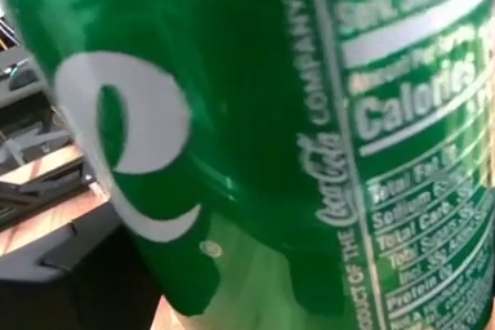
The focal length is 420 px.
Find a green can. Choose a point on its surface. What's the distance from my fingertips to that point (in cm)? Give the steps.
Where the fingertips would meet: pixel (331, 186), depth ≈ 10.9 cm
Green can: pixel (295, 102), depth ≈ 5.0 cm
Ahead = object depth - fingertip depth = 5.0 - 10.9 = -5.9 cm
Right of the fingertips ≈ -1.0 cm
Down from the fingertips ≈ -2.0 cm
Total distance = √(ahead² + right² + down²) = √((-5.9)² + (-1.0)² + (-2.0)²) = 6.3 cm
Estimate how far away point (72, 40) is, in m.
0.05
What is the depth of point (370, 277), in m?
0.06
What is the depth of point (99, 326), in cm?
6.7
